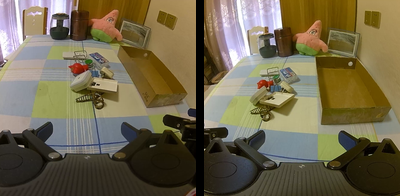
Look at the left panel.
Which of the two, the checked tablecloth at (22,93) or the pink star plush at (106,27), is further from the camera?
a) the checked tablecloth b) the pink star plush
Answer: b
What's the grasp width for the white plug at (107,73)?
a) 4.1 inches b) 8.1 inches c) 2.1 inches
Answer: c
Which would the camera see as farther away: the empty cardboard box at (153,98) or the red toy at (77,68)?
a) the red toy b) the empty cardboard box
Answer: a
